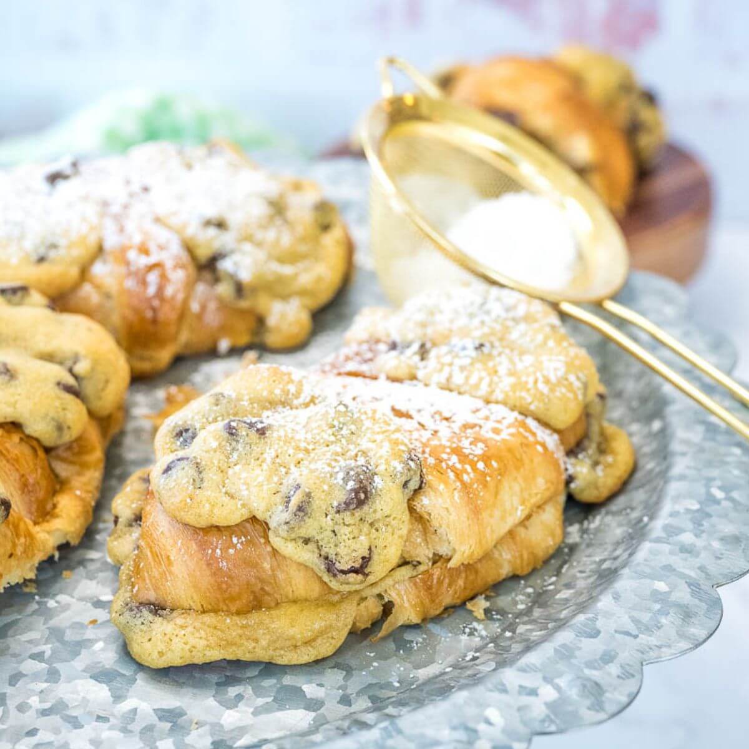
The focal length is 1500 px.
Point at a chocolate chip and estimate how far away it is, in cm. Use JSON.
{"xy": [355, 486], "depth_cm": 33.2}
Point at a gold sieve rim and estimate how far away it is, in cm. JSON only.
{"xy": [505, 161], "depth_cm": 47.3}
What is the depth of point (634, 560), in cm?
35.0
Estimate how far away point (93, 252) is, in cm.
42.3
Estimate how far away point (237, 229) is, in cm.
43.6
